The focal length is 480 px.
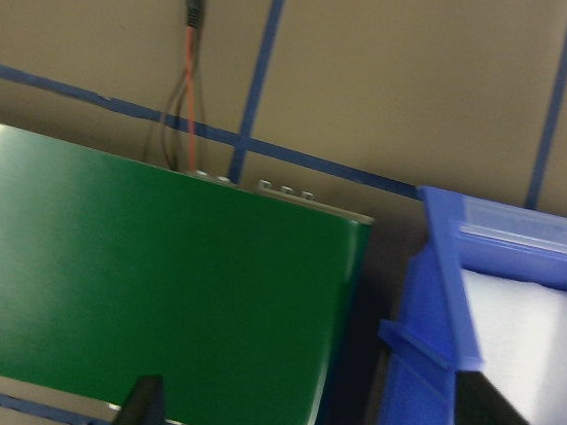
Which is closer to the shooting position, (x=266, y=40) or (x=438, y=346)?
(x=438, y=346)

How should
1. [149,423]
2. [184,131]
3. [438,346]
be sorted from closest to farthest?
[149,423]
[438,346]
[184,131]

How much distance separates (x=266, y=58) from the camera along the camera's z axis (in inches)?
14.72

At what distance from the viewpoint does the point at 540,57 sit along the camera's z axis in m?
0.392

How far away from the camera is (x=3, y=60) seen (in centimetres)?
35.7

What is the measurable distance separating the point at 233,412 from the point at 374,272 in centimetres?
15.2

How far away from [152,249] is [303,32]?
20.7 centimetres

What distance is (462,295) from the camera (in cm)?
27.0

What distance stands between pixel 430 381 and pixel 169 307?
0.161 metres

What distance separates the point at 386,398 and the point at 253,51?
0.929ft

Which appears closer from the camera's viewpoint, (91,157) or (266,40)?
(91,157)

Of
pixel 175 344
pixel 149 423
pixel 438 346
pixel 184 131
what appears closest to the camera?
pixel 149 423

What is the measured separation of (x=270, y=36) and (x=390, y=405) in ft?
0.958

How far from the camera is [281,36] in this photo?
37.5 centimetres

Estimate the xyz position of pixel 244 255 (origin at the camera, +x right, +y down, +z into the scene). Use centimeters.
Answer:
(-2.5, 2.7, 30.2)

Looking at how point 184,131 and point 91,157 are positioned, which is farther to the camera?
point 184,131

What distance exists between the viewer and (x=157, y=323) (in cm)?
29.8

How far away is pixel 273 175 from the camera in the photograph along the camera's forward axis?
0.374 metres

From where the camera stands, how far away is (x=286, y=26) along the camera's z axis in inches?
14.78

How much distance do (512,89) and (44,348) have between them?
15.45 inches

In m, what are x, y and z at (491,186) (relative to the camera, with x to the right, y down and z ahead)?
(0.167, -0.021, 0.388)

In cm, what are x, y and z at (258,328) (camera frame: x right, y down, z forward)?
(-1.6, 7.3, 30.2)

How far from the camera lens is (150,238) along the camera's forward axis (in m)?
0.299
